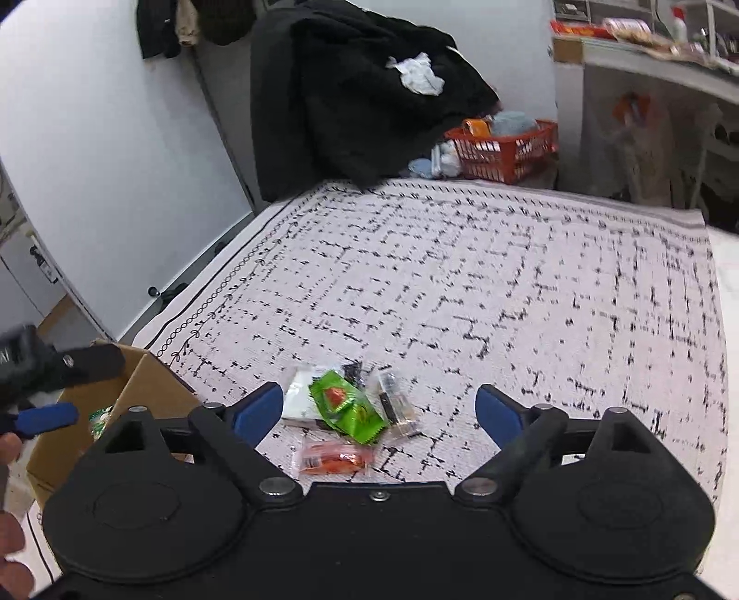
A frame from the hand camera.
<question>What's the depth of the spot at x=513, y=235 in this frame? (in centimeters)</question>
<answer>Approx. 36.5 centimeters.</answer>
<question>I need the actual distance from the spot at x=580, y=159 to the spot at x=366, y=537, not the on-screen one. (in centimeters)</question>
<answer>Approx. 60.6 centimeters.</answer>
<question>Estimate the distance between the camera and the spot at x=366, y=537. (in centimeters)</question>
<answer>Approx. 4.5 centimeters.</answer>
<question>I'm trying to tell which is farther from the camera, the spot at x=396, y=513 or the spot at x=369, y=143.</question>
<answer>The spot at x=369, y=143.</answer>
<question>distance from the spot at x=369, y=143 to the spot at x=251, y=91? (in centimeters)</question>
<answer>Approx. 22.9 centimeters.</answer>
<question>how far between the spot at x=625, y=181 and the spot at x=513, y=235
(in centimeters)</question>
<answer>Approx. 49.7 centimeters.</answer>
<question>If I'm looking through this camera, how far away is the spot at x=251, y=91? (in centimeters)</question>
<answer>Approx. 47.6 centimeters.</answer>
